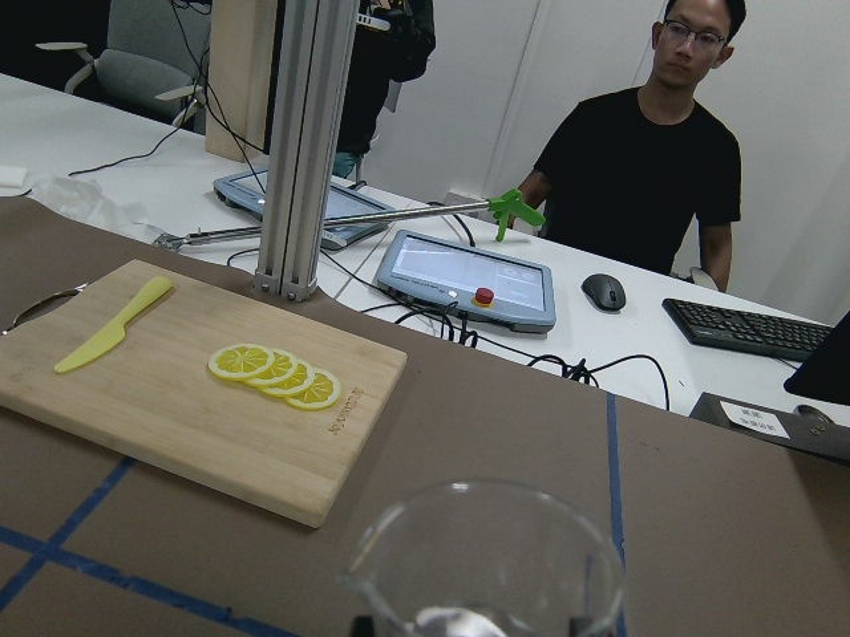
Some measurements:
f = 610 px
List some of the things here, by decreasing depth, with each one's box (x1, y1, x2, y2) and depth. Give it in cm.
1. gray office chair: [671, 267, 719, 291], 172.0 cm
2. green grabber tool: [153, 188, 545, 252], 122.9 cm
3. black computer mouse: [582, 273, 626, 312], 115.2 cm
4. black keyboard: [663, 299, 831, 362], 113.5 cm
5. clear plastic bag: [29, 175, 162, 243], 89.8 cm
6. black computer mouse: [794, 405, 834, 425], 89.6 cm
7. black monitor: [784, 312, 850, 406], 72.5 cm
8. yellow lemon slice: [244, 348, 298, 388], 57.4 cm
9. yellow plastic knife: [54, 276, 173, 373], 57.4 cm
10. yellow lemon slice: [207, 344, 275, 381], 57.4 cm
11. yellow lemon slice: [258, 358, 315, 398], 57.3 cm
12. yellow lemon slice: [284, 369, 341, 410], 57.2 cm
13. wooden cutting board: [0, 261, 406, 527], 51.8 cm

